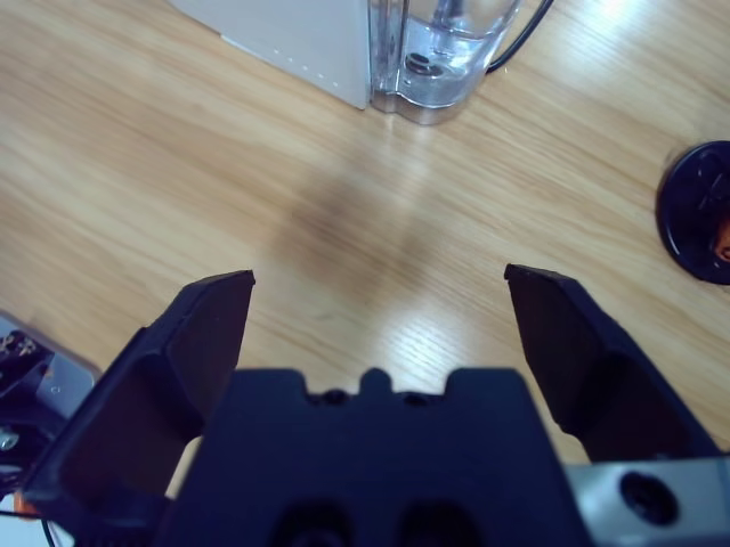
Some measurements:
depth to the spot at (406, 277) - 258 mm
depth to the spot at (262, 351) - 259 mm
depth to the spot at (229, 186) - 258 mm
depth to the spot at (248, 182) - 258 mm
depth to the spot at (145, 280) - 259 mm
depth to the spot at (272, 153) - 258 mm
